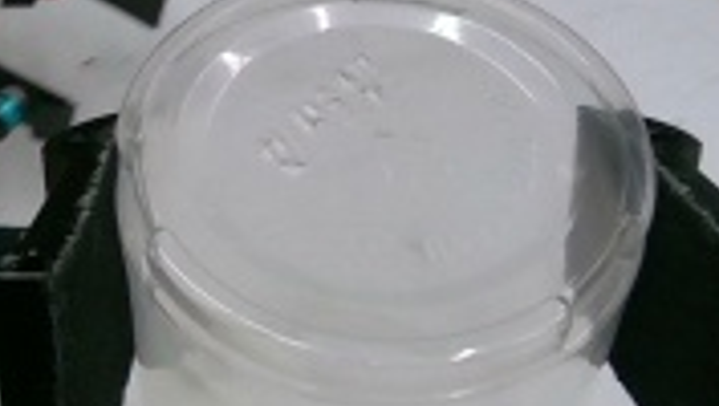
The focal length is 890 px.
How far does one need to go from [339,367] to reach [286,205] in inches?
0.68

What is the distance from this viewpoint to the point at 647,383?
9.8 centimetres

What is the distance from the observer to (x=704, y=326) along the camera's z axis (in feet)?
0.28

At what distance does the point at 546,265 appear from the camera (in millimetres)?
85

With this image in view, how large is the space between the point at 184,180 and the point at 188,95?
0.01 m

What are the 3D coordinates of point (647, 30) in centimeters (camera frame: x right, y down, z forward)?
(15.9, -9.7, 50.5)

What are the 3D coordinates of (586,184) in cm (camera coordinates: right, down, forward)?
(2.2, -0.2, 9.0)

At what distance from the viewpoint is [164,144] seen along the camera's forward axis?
8.9 centimetres

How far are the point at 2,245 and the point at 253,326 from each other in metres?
0.02

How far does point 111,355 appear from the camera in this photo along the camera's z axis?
0.09 m

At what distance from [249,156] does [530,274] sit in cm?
3.0

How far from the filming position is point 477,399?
83mm

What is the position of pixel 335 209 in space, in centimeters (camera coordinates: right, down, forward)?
(-0.3, 0.0, 8.7)

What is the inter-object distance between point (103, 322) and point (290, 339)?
0.02 m

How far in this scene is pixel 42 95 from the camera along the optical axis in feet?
1.10

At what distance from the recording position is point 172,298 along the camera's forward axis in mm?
82

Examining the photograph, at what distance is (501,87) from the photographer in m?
0.10
